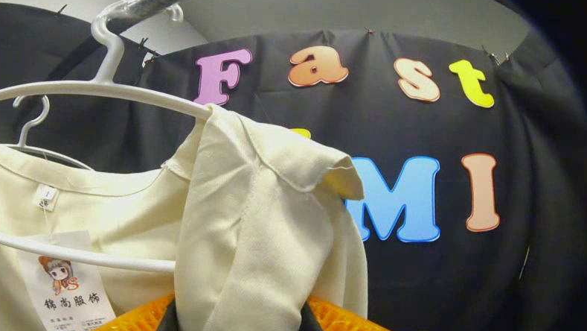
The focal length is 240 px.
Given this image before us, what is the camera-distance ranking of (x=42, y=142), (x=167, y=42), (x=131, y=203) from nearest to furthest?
1. (x=131, y=203)
2. (x=42, y=142)
3. (x=167, y=42)

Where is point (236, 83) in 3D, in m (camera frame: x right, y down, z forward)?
(-0.220, -0.392, 0.922)

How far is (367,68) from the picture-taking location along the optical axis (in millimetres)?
840

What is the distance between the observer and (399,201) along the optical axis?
69.5cm

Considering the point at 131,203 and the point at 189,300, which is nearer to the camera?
the point at 189,300

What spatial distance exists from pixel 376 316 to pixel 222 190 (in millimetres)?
809

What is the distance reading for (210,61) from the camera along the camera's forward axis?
98.3 centimetres

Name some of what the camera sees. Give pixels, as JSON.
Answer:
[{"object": "white hanger", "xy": [75, 92]}, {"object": "paper tag", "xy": [64, 285]}]

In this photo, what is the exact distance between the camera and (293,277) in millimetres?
104

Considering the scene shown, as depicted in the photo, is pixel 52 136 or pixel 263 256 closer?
pixel 263 256

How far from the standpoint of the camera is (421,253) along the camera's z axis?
2.103 ft

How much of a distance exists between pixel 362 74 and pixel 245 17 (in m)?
1.911

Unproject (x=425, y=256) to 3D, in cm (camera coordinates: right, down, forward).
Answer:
(44.9, 30.4, 63.7)

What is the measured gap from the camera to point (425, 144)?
2.388ft

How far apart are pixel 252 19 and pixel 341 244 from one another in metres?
2.617

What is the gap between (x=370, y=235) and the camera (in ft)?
2.248

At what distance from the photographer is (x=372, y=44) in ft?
2.860

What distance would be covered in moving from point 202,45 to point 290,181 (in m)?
1.228
